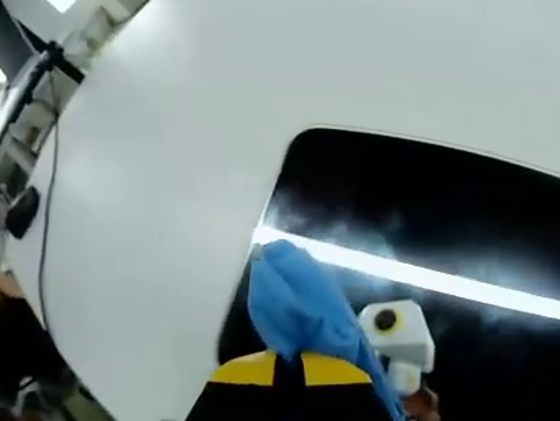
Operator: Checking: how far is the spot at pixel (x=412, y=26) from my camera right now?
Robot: ~19cm.
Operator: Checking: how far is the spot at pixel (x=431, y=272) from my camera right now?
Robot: ~12cm.
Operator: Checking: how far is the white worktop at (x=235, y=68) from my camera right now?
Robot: ~24cm.
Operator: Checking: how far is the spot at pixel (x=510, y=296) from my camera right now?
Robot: ~10cm.
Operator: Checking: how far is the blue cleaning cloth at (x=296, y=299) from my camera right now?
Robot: ~11cm.
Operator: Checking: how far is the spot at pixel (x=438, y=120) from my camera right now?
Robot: ~15cm.
